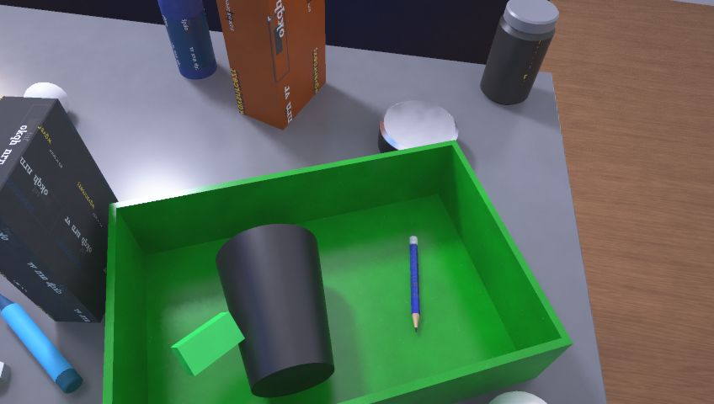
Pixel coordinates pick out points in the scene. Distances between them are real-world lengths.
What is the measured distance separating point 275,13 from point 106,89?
26.9cm

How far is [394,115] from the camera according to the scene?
511mm

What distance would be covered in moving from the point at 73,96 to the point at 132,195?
0.605ft

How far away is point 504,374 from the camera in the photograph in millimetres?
336

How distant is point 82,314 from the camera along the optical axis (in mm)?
378

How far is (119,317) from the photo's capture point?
1.074 ft

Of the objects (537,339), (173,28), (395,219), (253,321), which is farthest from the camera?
(173,28)

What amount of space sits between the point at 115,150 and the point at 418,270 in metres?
0.349

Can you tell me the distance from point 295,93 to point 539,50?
0.273 metres

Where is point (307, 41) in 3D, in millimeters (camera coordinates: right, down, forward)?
(-53, -174, 510)

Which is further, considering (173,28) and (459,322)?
(173,28)

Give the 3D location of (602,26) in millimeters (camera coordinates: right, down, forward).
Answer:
(1255, -897, 2409)

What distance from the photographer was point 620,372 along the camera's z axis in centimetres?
132.1

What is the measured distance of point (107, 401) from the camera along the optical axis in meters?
0.285

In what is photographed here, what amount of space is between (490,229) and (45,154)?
33.1 cm

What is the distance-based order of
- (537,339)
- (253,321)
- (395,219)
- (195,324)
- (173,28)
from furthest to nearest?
(173,28) > (395,219) > (195,324) > (537,339) > (253,321)

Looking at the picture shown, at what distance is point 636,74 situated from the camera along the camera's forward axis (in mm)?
2172

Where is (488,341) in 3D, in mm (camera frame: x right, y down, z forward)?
(110, 116, 393)

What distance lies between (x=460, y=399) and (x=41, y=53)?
2.113 ft

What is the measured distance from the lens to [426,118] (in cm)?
51.0

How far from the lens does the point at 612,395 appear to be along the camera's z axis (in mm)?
1282

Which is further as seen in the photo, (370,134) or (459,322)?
(370,134)

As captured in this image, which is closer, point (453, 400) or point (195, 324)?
point (453, 400)
